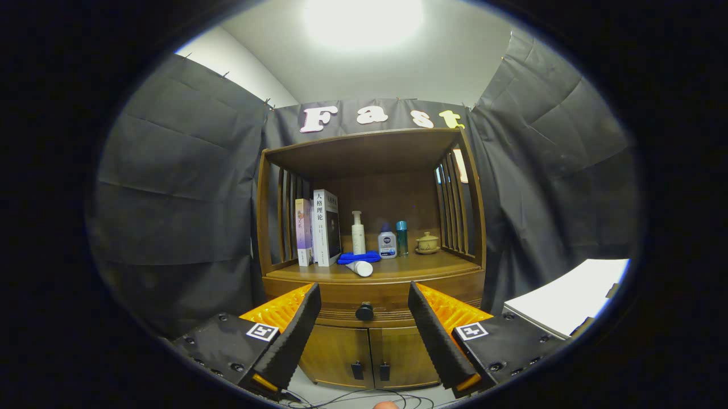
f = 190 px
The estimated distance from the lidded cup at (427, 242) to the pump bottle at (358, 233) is 242mm.
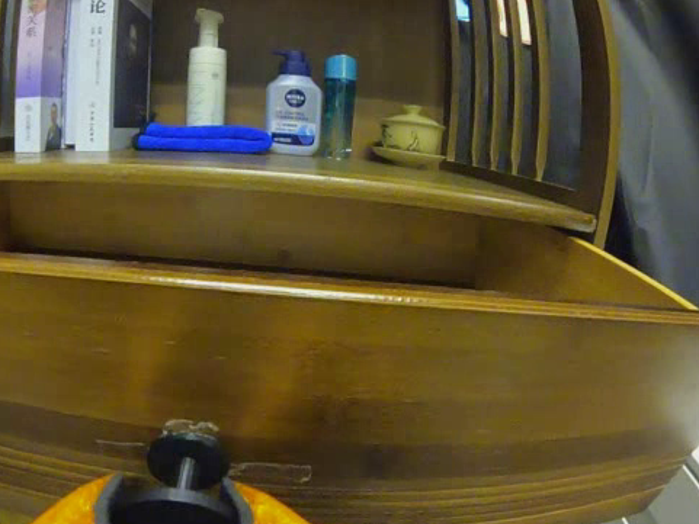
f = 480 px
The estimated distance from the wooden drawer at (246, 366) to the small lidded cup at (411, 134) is 500mm.
